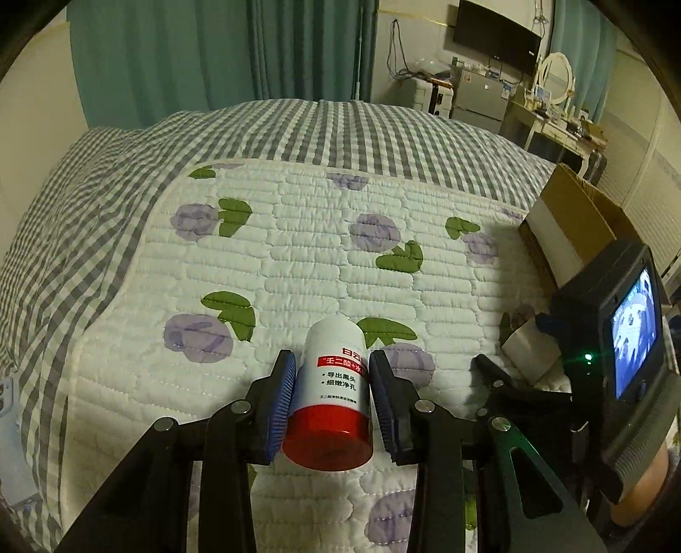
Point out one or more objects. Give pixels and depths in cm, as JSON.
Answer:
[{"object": "box", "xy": [532, 348], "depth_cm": 17.7}, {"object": "red cap", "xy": [328, 440], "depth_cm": 8.2}, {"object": "grey checked blanket", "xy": [298, 127], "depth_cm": 31.6}, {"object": "floral quilt", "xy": [298, 255], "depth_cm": 21.5}]

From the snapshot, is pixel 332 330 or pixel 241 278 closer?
pixel 332 330

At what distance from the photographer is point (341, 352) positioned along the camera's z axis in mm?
115

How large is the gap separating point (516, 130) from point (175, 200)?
230.1 cm

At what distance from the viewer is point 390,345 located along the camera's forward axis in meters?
0.184

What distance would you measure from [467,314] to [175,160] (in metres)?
0.353

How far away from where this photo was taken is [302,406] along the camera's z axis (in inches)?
3.59

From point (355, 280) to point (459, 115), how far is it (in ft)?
5.957

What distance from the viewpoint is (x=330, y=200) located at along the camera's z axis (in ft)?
0.805

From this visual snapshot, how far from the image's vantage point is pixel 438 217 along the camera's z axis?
10.16 inches

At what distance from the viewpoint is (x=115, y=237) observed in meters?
0.181

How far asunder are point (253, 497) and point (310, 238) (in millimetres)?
199

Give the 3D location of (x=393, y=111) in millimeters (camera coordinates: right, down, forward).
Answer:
(115, -330, 391)

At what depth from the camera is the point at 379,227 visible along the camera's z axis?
9.40 inches

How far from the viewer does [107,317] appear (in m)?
0.137

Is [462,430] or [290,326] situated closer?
[462,430]

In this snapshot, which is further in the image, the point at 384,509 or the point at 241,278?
the point at 241,278

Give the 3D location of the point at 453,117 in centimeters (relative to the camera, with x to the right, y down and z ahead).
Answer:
(82.5, -116.7, 133.5)
